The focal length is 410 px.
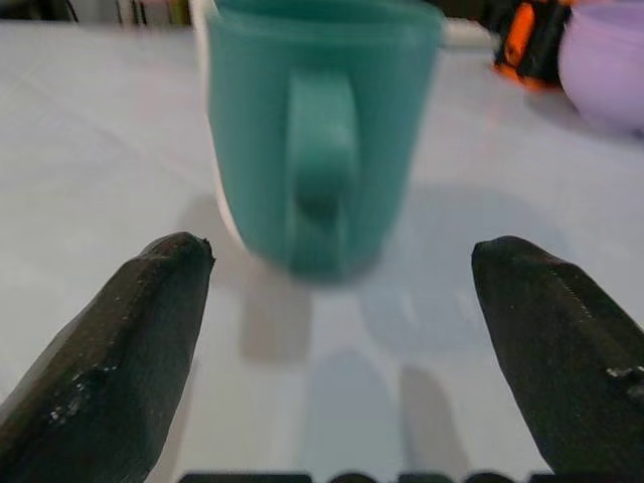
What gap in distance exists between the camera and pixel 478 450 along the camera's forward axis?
11.9cm

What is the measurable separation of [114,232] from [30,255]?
1.30 inches

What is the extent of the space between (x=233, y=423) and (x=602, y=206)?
237mm

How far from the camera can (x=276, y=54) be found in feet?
0.355

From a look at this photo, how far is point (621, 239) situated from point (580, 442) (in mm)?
191

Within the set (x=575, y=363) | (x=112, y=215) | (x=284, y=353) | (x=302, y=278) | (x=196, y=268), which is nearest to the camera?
(x=575, y=363)

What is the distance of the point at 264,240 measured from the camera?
0.155m

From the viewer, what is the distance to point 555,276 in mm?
77

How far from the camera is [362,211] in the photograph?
0.439 ft

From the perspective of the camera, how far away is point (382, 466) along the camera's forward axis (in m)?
0.114

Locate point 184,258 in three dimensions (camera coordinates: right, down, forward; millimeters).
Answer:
(-27, 5, 84)

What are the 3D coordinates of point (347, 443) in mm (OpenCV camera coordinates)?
(9, 61, 119)

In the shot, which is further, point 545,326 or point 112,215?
point 112,215

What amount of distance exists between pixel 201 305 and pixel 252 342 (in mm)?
52

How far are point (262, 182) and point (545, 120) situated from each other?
30.9 cm

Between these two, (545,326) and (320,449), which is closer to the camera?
(545,326)

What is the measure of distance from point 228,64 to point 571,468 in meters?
0.122

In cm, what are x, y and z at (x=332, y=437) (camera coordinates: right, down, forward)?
(0.4, 6.0, 12.0)

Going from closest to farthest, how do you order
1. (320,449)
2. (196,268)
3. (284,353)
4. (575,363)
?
1. (575,363)
2. (196,268)
3. (320,449)
4. (284,353)

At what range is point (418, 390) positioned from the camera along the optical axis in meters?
0.133

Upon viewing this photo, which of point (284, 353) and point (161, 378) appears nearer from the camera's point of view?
point (161, 378)

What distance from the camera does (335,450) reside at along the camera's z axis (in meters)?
0.117

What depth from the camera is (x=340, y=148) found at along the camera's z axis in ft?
0.320
